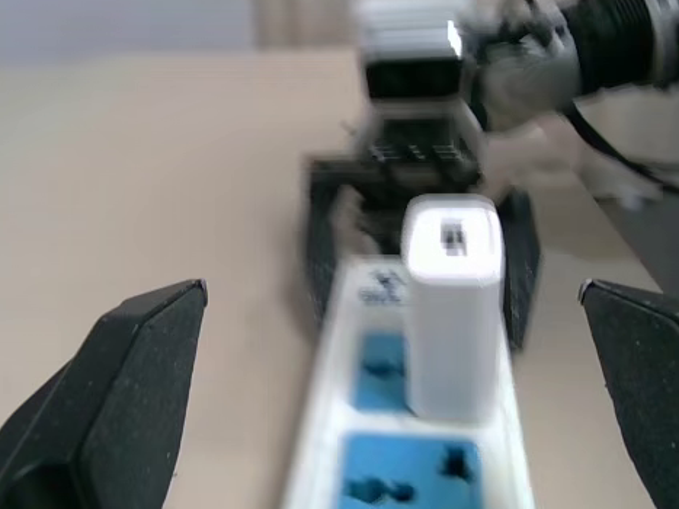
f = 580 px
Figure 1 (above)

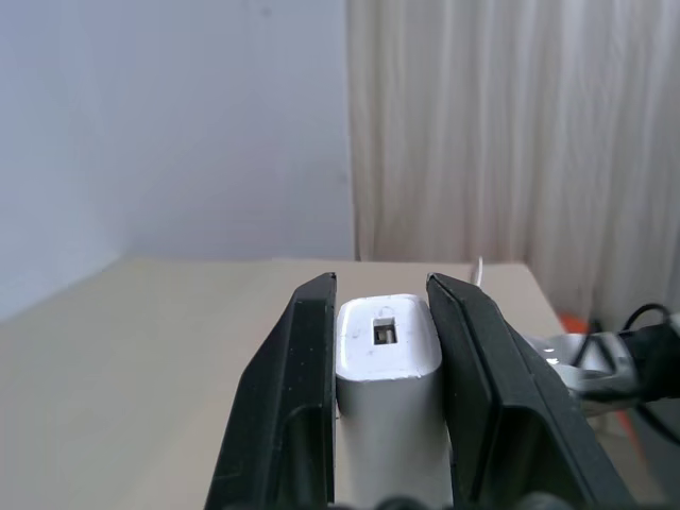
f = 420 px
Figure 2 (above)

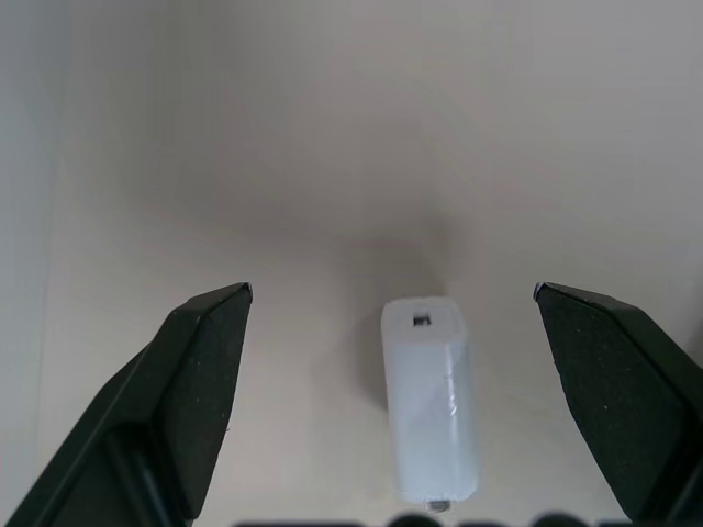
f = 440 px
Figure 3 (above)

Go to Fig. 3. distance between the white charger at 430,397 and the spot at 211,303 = 6.3cm
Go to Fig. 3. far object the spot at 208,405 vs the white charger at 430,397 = The white charger at 430,397
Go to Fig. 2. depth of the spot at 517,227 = 136.3cm
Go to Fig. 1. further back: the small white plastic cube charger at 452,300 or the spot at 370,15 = The spot at 370,15
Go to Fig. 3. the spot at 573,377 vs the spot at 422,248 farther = The spot at 422,248
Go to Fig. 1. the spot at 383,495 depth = 13.7cm
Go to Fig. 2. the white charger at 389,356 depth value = 8.0cm
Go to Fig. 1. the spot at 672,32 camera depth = 27.4cm
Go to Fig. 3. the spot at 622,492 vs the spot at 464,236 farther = The spot at 464,236
